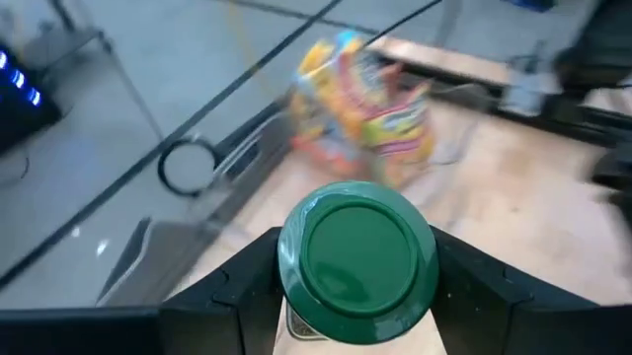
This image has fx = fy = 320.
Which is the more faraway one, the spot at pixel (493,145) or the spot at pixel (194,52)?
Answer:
the spot at pixel (194,52)
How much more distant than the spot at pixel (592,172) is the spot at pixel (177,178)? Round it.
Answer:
1.3 metres
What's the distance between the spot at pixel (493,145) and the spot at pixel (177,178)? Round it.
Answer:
1.4 metres
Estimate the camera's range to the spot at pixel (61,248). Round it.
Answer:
1.3 metres
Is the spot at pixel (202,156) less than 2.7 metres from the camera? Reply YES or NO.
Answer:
YES
